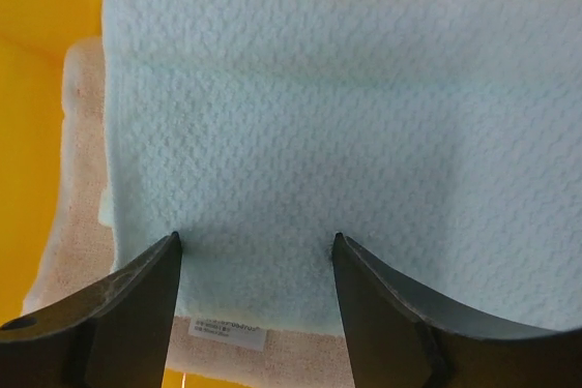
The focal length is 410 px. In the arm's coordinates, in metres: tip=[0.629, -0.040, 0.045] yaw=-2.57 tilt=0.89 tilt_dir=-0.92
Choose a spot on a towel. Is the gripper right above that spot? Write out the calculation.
Towel: at (296, 101)
Going straight down, the gripper lands at: (255, 247)
Offset right in the picture ≈ 0.015 m
Offset up in the picture ≈ 0.051 m
Picture right, in the arm's axes = (cos(yaw), sin(yaw)) = (cos(-2.57), sin(-2.57)) = (-0.841, -0.541)
Picture up, in the arm's axes = (-sin(yaw), cos(yaw)) = (0.541, -0.841)
Move = offset right * picture right + offset up * picture up = 0.015 * (-0.841, -0.541) + 0.051 * (0.541, -0.841) = (0.015, -0.051) m
Goal = tip + move = (0.629, -0.040) + (0.015, -0.051) = (0.644, -0.091) m
Length of the move = sqrt(0.015^2 + (-0.051)^2) = 0.053 m
Lined up (within 0.02 m)? 0.053 >= 0.02, so no
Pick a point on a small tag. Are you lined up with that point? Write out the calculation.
Small tag: at (250, 337)
Going straight down, the gripper lands at: (255, 247)
Offset right in the picture ≈ -0.003 m
Offset up in the picture ≈ -0.034 m
Picture right, in the arm's axes = (cos(yaw), sin(yaw)) = (cos(-2.57), sin(-2.57)) = (-0.841, -0.541)
Picture up, in the arm's axes = (-sin(yaw), cos(yaw)) = (0.541, -0.841)
Move = offset right * picture right + offset up * picture up = -0.003 * (-0.841, -0.541) + (-0.034) * (0.541, -0.841) = (-0.016, 0.030) m
Goal = tip + move = (0.629, -0.040) + (-0.016, 0.030) = (0.613, -0.010) m
Length of the move = sqrt((-0.016)^2 + 0.030^2) = 0.034 m
Lined up (within 0.02 m)? 0.034 >= 0.02, so no
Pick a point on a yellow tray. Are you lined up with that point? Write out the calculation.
Yellow tray: at (16, 3)
Going straight down, the gripper lands at: (255, 247)
Offset right in the picture ≈ -0.078 m
Offset up in the picture ≈ 0.084 m
Picture right, in the arm's axes = (cos(yaw), sin(yaw)) = (cos(-2.57), sin(-2.57)) = (-0.841, -0.541)
Picture up, in the arm's axes = (-sin(yaw), cos(yaw)) = (0.541, -0.841)
Move = offset right * picture right + offset up * picture up = -0.078 * (-0.841, -0.541) + 0.084 * (0.541, -0.841) = (0.111, -0.028) m
Goal = tip + move = (0.629, -0.040) + (0.111, -0.028) = (0.740, -0.068) m
Length of the move = sqrt(0.111^2 + (-0.028)^2) = 0.114 m
Lined up (within 0.02 m)? 0.114 >= 0.02, so no
